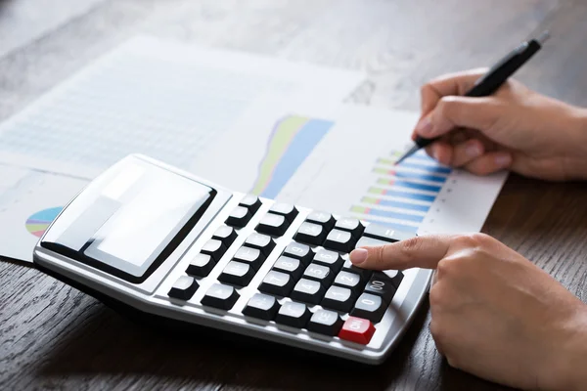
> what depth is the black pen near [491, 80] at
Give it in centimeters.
Approximately 73.7 cm.
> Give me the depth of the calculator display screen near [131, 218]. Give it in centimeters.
Close to 61.8 cm.
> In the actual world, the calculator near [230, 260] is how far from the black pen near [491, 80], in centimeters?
About 22.1 cm.
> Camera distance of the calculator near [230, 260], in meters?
0.600 m.
